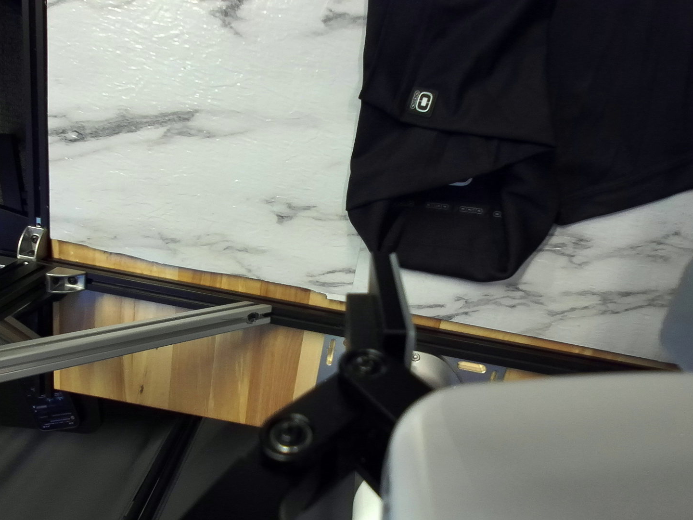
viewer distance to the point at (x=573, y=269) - 48.3 centimeters
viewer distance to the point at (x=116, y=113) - 45.2 centimeters
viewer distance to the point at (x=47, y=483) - 80.7 centimeters
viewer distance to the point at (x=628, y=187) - 45.3 centimeters
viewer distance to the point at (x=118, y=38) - 43.2 centimeters
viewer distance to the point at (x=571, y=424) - 7.3 centimeters
